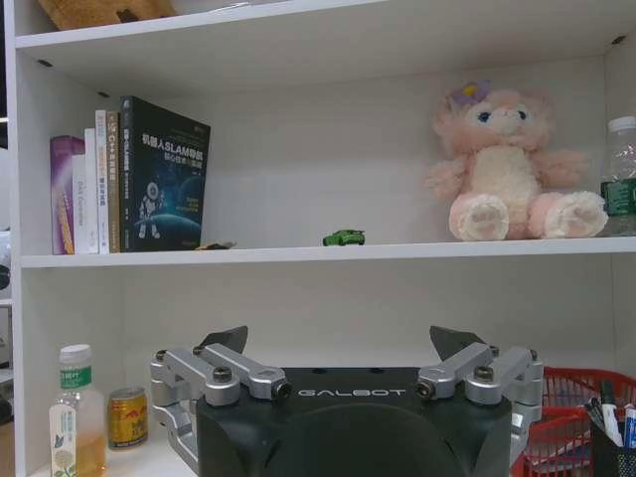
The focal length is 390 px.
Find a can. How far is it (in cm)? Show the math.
Position in the image: (126, 416)
Edges: (127, 389), (127, 446)
Size in pixels = 446 - 389 = 57 px
Actual size ≈ 9.5 cm
Distance from the camera = focal length · actual size / size in pixels = 390 · 9.5 / 57 = 65.0 cm
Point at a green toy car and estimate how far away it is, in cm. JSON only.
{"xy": [344, 238], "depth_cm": 56.8}
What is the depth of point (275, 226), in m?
0.784
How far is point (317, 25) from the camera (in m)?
0.565
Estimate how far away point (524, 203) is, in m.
0.567
